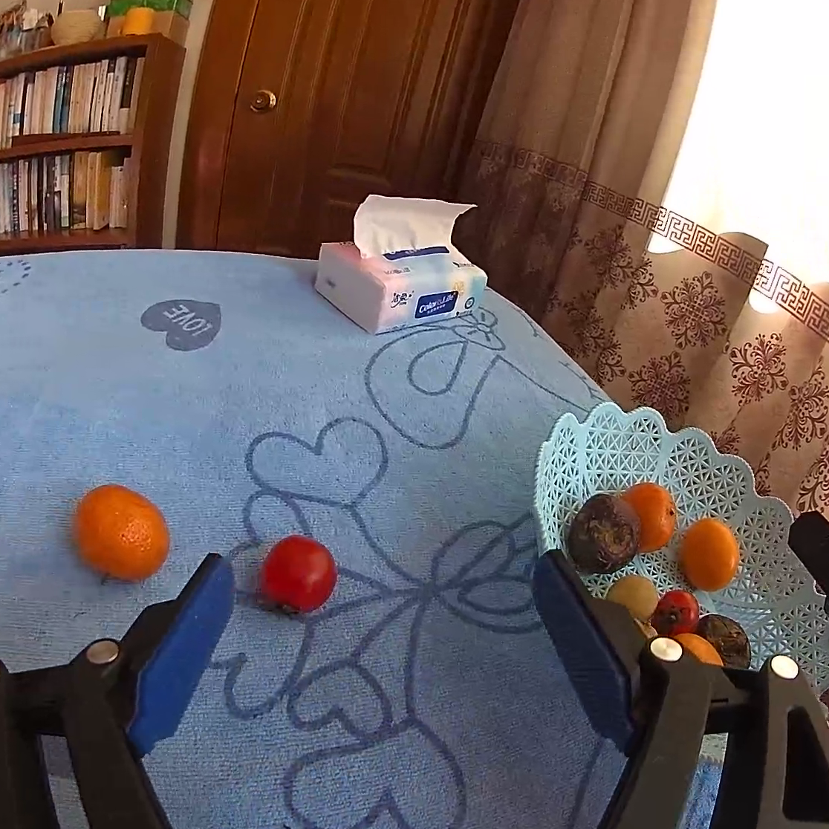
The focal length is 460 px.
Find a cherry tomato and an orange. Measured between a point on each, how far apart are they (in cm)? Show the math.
Cherry tomato: pixel (299, 576), depth ≈ 15.9 cm
Orange: pixel (122, 539), depth ≈ 14.1 cm
Gap in the image plane ≈ 6.4 cm
Depth gap = 15.9 − 14.1 = 1.8 cm
Total distance = √(gap in the image plane² + depth gap²) = √(6.4² + 1.8²) = 6.6 cm
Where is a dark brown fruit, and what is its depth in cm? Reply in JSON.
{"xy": [605, 529], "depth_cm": 20.3}
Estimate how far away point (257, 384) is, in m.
0.267
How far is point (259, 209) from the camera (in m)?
1.167
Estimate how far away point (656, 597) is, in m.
0.181
